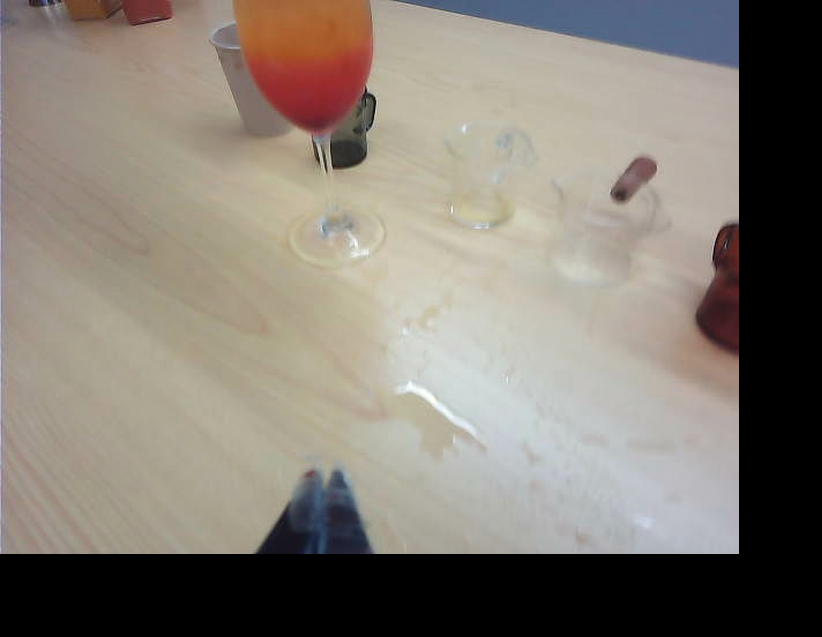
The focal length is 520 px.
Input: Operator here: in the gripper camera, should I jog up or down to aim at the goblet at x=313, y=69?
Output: up
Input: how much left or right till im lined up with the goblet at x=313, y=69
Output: 0.03 meters to the left
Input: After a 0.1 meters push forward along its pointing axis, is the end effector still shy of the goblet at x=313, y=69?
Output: yep
